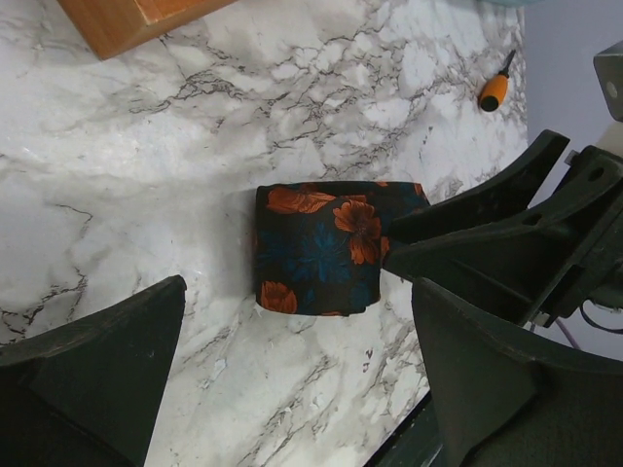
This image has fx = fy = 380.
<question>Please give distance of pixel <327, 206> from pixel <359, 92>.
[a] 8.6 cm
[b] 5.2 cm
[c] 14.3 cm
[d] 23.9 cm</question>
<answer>c</answer>
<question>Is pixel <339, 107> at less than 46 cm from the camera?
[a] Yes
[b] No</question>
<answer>a</answer>
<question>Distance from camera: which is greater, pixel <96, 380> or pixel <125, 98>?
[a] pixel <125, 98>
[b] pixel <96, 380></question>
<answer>a</answer>
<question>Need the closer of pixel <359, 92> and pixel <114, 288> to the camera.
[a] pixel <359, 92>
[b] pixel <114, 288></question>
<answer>b</answer>
